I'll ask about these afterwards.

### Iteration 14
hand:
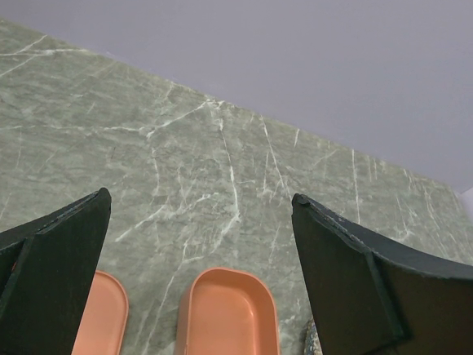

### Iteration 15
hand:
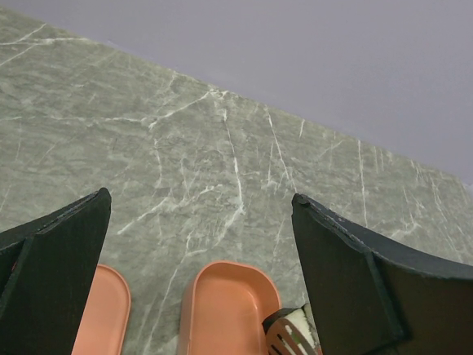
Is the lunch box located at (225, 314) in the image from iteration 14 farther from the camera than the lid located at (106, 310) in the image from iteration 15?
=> Yes
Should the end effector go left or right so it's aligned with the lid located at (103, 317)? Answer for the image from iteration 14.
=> Left
